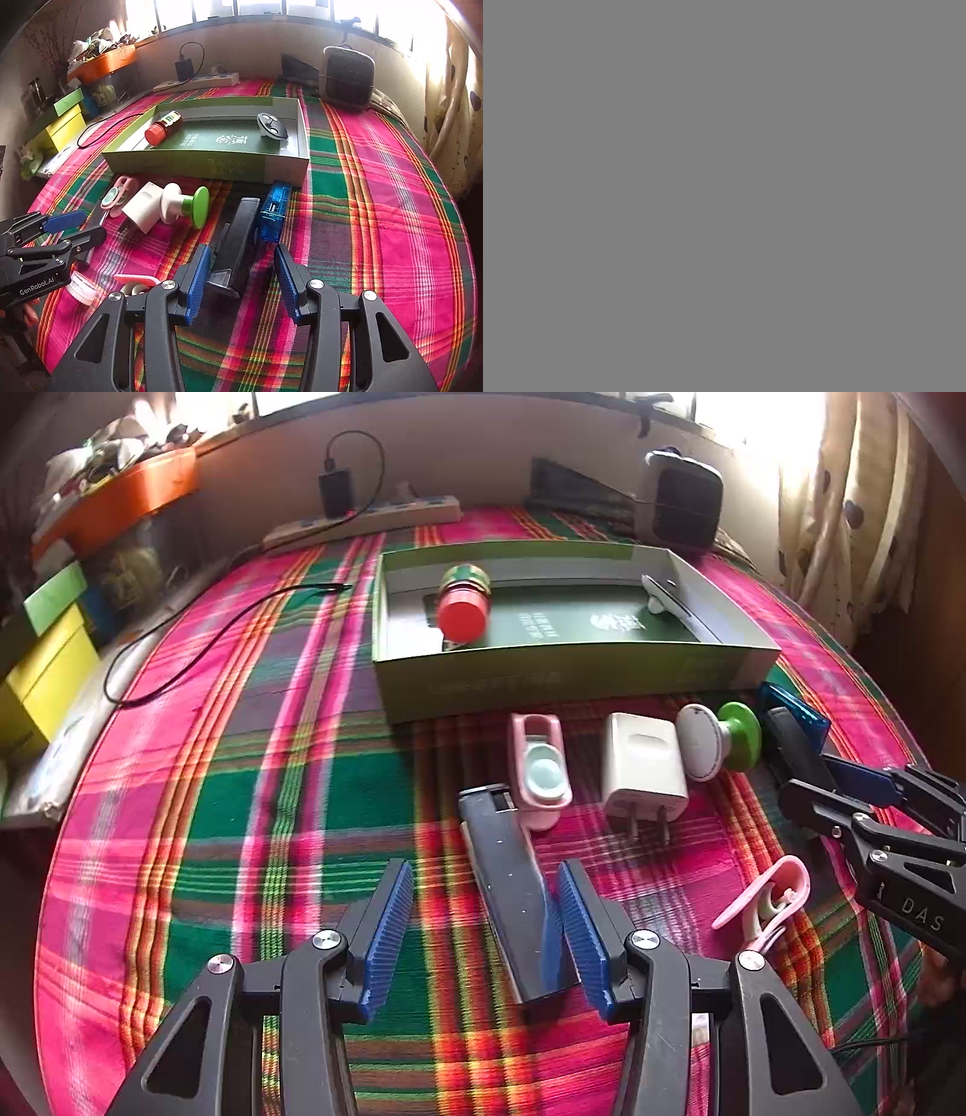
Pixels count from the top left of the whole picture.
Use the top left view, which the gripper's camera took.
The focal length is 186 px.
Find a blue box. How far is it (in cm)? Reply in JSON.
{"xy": [275, 211], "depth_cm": 12.0}
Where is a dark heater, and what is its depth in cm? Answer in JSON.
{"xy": [347, 78], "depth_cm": 25.6}
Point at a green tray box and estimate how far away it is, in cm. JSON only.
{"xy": [211, 165], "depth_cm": 16.8}
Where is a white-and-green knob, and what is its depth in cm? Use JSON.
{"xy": [188, 205], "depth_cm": 13.5}
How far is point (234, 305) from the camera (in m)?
0.108
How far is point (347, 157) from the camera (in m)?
0.196
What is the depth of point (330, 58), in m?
0.243
